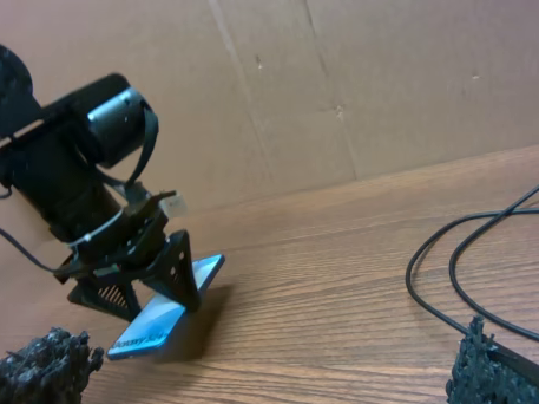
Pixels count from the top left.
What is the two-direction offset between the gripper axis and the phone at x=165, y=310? Go 4 inches to the left and 7 inches down.
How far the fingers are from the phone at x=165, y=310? 12 inches away.
